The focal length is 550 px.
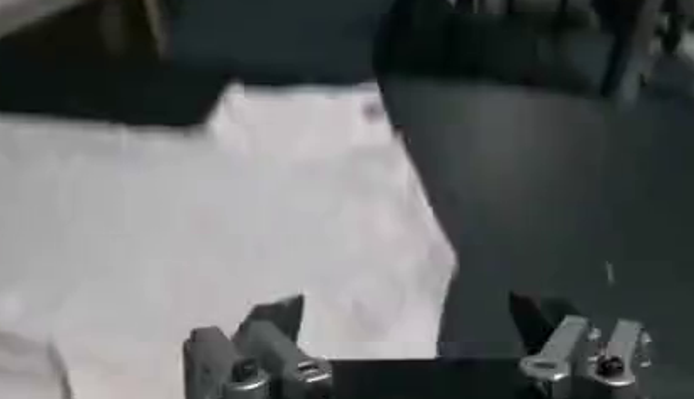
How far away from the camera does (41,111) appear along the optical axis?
0.616 m

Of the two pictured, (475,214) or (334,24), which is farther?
(334,24)

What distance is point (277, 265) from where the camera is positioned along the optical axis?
41.6 centimetres

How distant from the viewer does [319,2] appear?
3882mm

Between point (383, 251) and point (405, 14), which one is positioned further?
point (405, 14)

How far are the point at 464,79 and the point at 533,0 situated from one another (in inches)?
104.55

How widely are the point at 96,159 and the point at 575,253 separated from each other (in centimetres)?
44.0

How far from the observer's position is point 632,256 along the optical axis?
0.427 m

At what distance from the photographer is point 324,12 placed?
3.709m

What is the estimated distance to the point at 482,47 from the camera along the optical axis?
1707 mm

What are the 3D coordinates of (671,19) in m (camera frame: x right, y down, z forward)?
(1.023, -0.567, 1.629)

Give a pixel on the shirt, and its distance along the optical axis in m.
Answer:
[145, 211], 0.464 m

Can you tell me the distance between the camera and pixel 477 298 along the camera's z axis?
0.391 metres

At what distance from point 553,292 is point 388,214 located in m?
0.147

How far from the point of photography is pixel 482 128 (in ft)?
1.960

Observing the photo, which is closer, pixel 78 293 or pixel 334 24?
pixel 78 293

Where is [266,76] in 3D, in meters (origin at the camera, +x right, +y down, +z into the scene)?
(-0.102, -0.158, 0.705)

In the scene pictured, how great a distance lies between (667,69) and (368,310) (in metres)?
2.914
